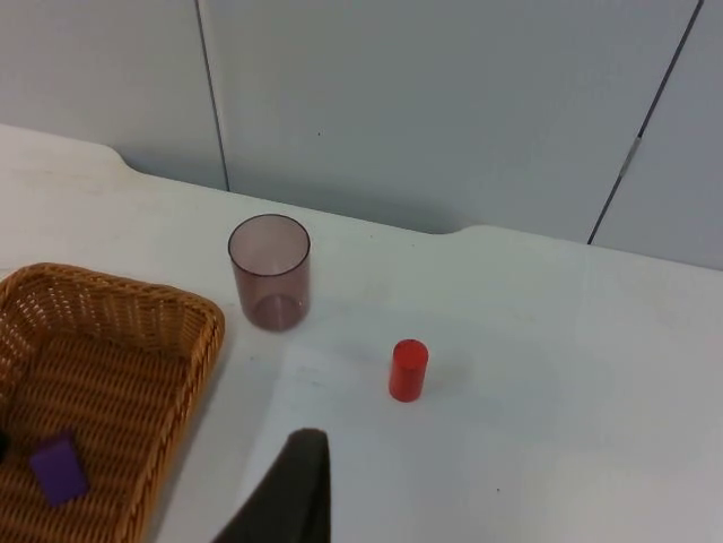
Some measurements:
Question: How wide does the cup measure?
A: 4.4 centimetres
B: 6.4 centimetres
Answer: B

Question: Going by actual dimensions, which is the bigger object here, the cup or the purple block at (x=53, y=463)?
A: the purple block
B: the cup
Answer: B

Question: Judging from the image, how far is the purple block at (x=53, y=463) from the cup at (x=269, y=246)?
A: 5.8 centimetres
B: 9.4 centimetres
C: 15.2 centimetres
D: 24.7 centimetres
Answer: D

